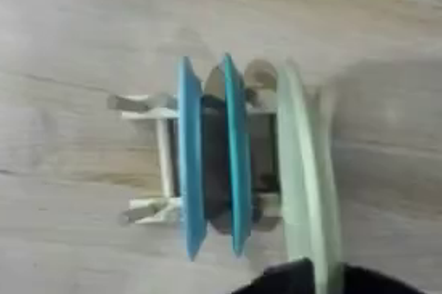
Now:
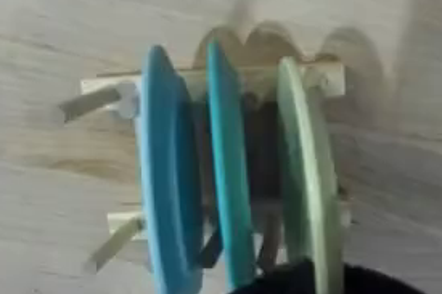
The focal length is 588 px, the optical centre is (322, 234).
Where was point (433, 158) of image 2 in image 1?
[387, 158]
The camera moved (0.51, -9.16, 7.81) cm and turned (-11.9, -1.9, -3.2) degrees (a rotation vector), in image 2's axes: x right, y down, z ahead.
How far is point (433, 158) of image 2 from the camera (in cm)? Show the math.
In image 1: (387, 158)
Lens distortion: small
Without the rotation = (387, 158) rotated by (11.9, 1.9, 3.2) degrees = (419, 33)
Parallax in y = 33 − 158 = -125 px
Pixels from centre = 33 − 234 = -201 px
Depth = (focal length × move down − pixels from centre × move ahead) / parallax = (588 × (-9.16) − (-201) × 7.81) / (-125) = (-5386.08 − (-1569.81)) / (-125) = -3816.27 / (-125) = 30.5 cm
